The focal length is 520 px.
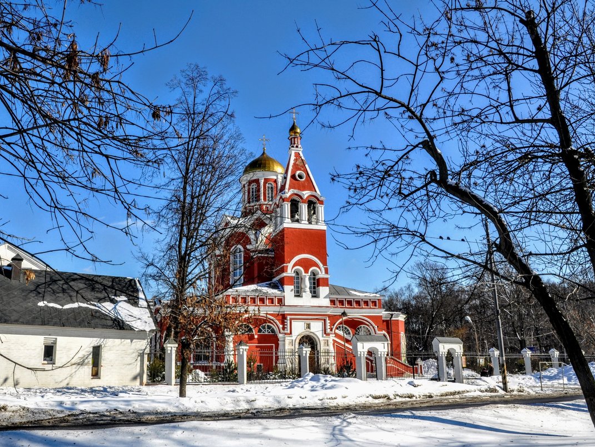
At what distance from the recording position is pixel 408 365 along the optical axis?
27.5 metres

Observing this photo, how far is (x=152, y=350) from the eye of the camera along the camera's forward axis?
23.4 meters

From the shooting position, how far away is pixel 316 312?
31.4 m

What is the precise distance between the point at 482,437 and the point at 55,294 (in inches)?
722

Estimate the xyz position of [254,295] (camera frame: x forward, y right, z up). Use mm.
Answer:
(29918, -2467, -4157)

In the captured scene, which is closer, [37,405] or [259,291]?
[37,405]

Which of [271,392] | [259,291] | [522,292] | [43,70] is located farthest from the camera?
[259,291]

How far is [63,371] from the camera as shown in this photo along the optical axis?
1869 centimetres

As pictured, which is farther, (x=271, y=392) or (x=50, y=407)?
(x=271, y=392)

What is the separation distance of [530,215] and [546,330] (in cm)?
4683

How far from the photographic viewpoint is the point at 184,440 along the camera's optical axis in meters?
6.51

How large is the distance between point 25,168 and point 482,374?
27518mm

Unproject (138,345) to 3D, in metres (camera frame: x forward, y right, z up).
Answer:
(20.36, -6.27, -4.81)

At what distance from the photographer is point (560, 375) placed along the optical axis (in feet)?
93.4

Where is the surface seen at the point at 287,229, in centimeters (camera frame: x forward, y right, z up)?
(3281, -66, -35)

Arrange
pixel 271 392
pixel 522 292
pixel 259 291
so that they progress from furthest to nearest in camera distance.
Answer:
pixel 259 291
pixel 271 392
pixel 522 292

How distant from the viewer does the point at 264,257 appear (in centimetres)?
3132

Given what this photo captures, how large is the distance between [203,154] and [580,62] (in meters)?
11.6

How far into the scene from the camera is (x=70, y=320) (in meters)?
19.6

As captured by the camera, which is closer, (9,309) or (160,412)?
(160,412)

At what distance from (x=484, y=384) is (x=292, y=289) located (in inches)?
530

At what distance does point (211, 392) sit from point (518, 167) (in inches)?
525

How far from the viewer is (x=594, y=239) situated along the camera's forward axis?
6186 millimetres
